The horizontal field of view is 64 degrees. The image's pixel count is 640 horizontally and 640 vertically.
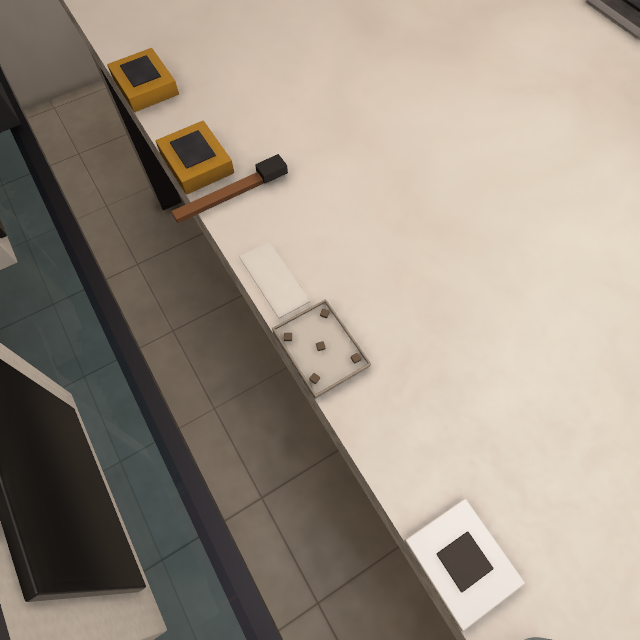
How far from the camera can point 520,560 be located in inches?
25.87

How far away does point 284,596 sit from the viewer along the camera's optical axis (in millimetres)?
1388

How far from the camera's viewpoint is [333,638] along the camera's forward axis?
1.34 metres

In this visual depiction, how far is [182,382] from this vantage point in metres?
1.67

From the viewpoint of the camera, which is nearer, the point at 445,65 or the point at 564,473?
the point at 564,473

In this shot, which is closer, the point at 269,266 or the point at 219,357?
the point at 269,266

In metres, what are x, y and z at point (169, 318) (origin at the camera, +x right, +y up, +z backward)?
(-0.524, 0.005, -1.774)

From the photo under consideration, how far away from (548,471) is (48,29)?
2.39 m

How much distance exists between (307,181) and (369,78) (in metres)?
0.31

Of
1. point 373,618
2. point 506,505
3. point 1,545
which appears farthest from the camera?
point 373,618

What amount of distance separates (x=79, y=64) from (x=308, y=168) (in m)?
1.82

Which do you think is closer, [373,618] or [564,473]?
[564,473]

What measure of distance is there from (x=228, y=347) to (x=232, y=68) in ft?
2.96

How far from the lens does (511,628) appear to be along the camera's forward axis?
24.55 inches

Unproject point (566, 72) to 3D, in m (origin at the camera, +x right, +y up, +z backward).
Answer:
(0.520, 0.522, -1.074)

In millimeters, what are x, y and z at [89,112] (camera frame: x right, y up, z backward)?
(-1011, 910, -2232)

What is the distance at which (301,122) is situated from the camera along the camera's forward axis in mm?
1013

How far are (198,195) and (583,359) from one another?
0.71 m

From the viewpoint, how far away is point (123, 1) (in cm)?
119.5

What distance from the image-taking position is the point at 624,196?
0.92 meters

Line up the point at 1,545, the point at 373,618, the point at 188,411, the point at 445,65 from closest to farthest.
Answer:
the point at 1,545
the point at 445,65
the point at 373,618
the point at 188,411

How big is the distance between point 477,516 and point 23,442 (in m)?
0.54

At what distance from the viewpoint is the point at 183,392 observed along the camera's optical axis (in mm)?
1652
